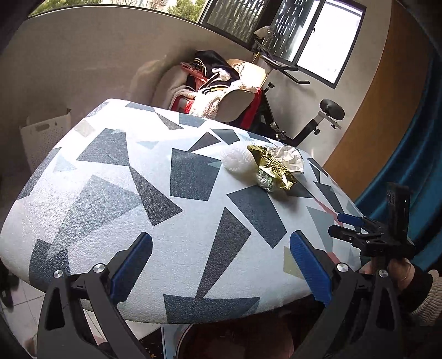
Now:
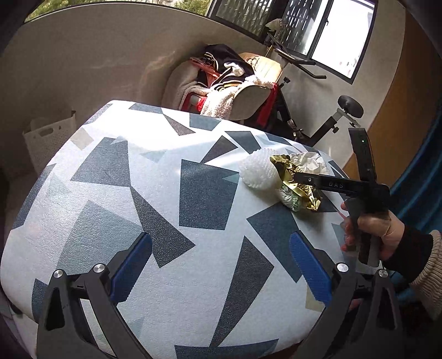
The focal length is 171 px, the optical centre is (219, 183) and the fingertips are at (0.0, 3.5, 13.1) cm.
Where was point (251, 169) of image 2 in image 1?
[230, 156]
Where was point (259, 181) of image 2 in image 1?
[238, 165]
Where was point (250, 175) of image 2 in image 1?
[230, 160]
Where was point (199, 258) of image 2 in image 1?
[186, 220]
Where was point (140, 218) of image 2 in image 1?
[137, 189]
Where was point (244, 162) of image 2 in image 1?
[225, 150]
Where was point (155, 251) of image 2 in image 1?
[149, 213]
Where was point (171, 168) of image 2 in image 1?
[163, 154]
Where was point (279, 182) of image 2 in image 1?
[255, 167]
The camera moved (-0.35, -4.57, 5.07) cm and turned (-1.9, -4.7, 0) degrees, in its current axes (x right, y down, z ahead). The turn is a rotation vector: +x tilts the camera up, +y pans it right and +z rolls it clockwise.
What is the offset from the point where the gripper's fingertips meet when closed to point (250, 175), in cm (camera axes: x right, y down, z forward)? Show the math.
In image 1: (230, 160)
Lens distortion: small
Corrected for the turn = (230, 160) rotated by (1.9, 4.7, 0) degrees = (244, 154)
Shift in y = 154 - 175 = -21 px
Pixels from centre = 154 - 183 = -29 px
Depth = (focal length * move down - pixels from centre * move ahead) / shift = (171 * (-4.57) - (-29) * 5.07) / (-21) = (-781.47 - (-147.03)) / (-21) = -634.44 / (-21) = 30.2 cm
Right of the camera = (x - centre x) * depth / focal length = (250 - 219) * 30.2 / 171 = 5.5 cm
Down from the camera = (y - centre y) * depth / focal length = (175 - 183) * 30.2 / 171 = -1.4 cm
Offset = (right, down, depth) - fingertips = (5.5, -1.4, 30.2) - (0.0, 3.5, 13.1) = (5.5, -4.9, 17.1) cm
If I closed now, would that point be between the fingertips? no
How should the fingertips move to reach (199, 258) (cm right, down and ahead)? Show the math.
In image 1: (186, 220)
Lens distortion: too large to triangulate
Depth by eye: about 19.1 cm
Right of the camera: about -2.5 cm
Down from the camera: about 9.1 cm
Offset = (right, down, depth) - fingertips = (-2.5, 9.1, 19.1) - (0.0, 3.5, 13.1) = (-2.5, 5.6, 6.0) cm
If I closed now, would that point be between the fingertips? no
